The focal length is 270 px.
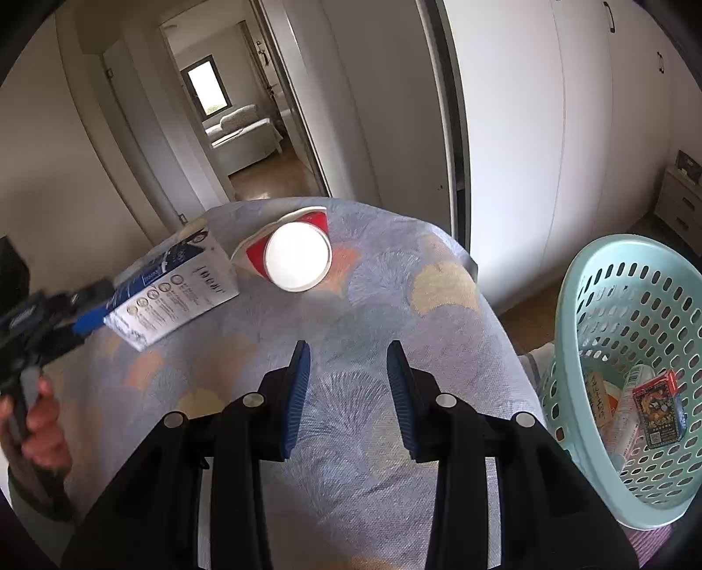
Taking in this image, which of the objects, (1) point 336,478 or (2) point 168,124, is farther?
(2) point 168,124

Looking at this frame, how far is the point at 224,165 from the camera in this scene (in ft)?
10.017

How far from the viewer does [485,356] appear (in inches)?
5.03

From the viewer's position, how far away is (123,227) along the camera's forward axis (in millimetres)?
726

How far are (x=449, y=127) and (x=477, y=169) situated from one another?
0.299ft

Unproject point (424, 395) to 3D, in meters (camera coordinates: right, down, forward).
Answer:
(0.023, 0.035, 0.079)

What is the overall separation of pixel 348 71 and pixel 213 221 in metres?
0.738

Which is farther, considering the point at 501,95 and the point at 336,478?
the point at 501,95

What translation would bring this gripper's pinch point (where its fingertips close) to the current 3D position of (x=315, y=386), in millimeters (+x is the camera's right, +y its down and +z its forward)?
(-21, 20, 14)

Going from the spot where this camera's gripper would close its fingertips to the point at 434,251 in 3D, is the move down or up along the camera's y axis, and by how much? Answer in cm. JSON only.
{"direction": "up", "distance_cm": 6.0}

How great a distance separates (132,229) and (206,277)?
3.137ft

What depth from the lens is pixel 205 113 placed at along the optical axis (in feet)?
11.884

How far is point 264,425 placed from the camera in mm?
69

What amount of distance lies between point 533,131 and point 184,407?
0.686 metres

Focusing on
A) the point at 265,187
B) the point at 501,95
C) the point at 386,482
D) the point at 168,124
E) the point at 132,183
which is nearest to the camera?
the point at 386,482

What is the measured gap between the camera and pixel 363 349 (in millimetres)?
152

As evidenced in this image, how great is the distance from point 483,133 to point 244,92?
4924 millimetres

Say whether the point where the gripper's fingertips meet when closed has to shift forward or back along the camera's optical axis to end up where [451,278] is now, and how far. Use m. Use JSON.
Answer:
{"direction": "forward", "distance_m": 0.040}

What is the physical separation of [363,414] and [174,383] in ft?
0.489

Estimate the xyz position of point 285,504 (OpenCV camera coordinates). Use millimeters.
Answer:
(-33, 111, 100)

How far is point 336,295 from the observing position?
18.4 centimetres

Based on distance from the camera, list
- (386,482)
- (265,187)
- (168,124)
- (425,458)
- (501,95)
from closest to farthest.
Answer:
(425,458) < (386,482) < (501,95) < (168,124) < (265,187)

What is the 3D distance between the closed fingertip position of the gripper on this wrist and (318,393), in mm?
32

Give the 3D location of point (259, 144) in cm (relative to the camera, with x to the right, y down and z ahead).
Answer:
(-118.3, -184.1, 306.2)

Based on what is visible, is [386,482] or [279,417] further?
[386,482]

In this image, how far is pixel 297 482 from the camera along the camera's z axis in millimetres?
108

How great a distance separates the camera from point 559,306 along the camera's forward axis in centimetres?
14.5
